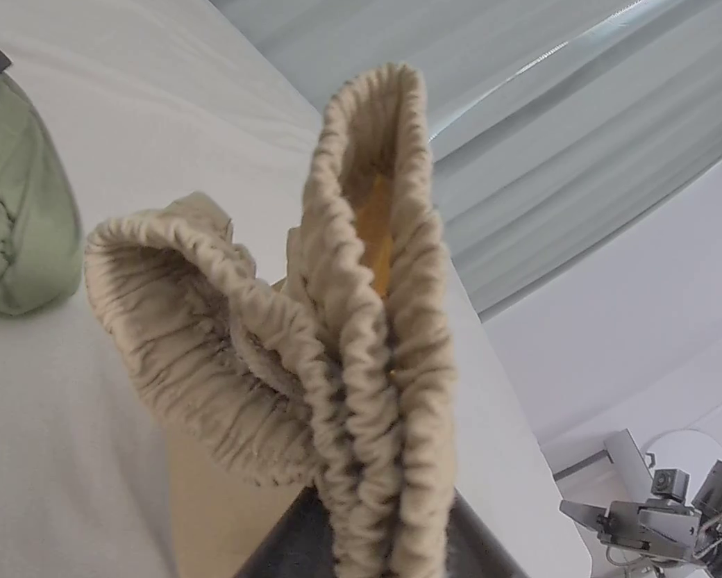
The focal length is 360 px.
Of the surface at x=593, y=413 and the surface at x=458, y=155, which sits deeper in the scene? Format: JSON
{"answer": "surface at x=593, y=413"}

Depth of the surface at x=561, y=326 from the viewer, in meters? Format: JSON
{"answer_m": 2.00}

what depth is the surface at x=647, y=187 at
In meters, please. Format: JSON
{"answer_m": 1.67}

